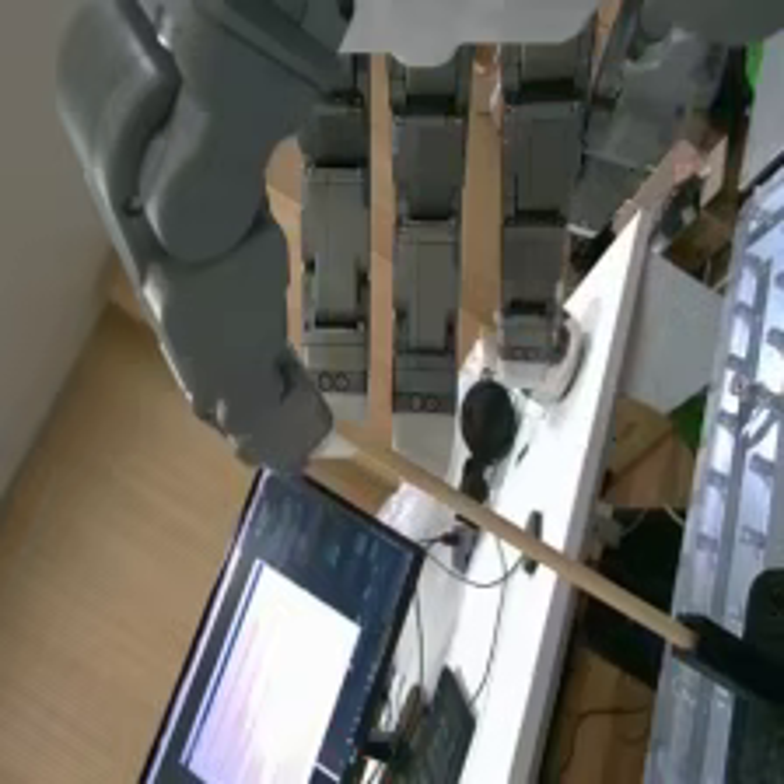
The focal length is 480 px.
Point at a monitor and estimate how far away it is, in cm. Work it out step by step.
Position in the image: (281, 680)
Opposite edges: (204, 623), (381, 690)
Size in pixels = √((381 − 204)² + (690 − 623)²) = 189 px
Actual size ≈ 32.0 cm
Depth = focal length × actual size ÷ size in pixels = 480 × 32.0 ÷ 189 = 81.3 cm
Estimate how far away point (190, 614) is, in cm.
231.1
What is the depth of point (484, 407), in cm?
86.8
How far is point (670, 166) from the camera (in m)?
1.855
